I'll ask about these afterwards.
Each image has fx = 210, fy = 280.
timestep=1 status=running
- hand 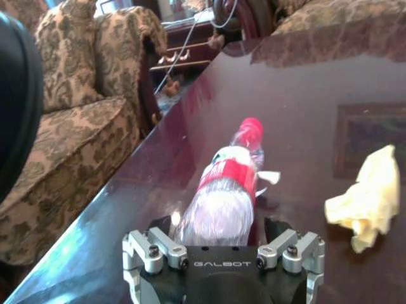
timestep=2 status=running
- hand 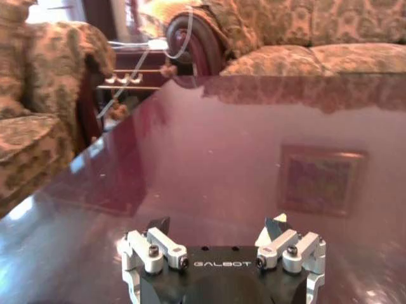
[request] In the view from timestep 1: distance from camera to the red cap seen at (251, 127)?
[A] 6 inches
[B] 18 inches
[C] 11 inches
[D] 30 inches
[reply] [C] 11 inches
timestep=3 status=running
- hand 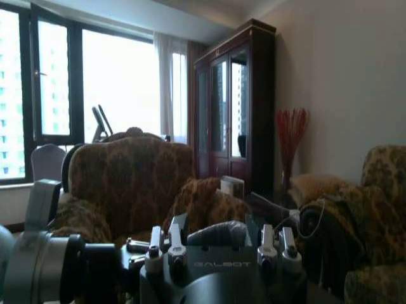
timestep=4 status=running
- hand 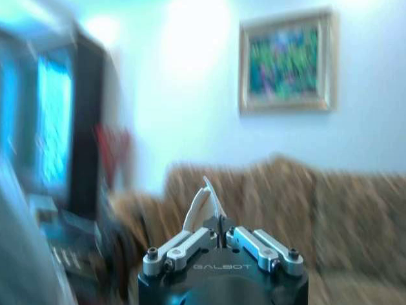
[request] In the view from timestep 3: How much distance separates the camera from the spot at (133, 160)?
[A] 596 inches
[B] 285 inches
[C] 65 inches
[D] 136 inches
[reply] [C] 65 inches
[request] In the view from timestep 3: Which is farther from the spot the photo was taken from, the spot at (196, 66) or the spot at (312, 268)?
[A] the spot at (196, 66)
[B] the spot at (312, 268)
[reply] [A] the spot at (196, 66)
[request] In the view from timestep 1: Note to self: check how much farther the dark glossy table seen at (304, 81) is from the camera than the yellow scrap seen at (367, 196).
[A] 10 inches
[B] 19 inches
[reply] [A] 10 inches
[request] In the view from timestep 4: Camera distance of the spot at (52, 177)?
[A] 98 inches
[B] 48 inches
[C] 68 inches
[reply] [A] 98 inches
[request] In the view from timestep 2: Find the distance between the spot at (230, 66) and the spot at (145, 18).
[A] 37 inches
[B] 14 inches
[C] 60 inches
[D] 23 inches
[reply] [A] 37 inches
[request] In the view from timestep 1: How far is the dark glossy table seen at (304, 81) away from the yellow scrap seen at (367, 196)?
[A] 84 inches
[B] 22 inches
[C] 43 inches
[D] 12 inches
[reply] [D] 12 inches
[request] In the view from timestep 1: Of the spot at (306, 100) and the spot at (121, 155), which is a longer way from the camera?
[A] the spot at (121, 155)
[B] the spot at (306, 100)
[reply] [A] the spot at (121, 155)
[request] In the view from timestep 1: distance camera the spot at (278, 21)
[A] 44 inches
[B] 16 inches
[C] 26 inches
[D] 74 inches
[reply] [A] 44 inches
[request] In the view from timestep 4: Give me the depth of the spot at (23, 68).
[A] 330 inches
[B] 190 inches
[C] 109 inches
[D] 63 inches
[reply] [C] 109 inches
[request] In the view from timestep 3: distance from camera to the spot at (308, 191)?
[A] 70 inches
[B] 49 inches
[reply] [A] 70 inches
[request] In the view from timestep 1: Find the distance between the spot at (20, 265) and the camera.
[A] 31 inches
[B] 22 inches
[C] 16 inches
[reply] [B] 22 inches
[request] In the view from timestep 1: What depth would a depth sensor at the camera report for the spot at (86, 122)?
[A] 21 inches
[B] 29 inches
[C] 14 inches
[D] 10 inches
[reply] [B] 29 inches
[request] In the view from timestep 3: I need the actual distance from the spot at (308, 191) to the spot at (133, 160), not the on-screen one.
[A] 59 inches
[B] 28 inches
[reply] [A] 59 inches
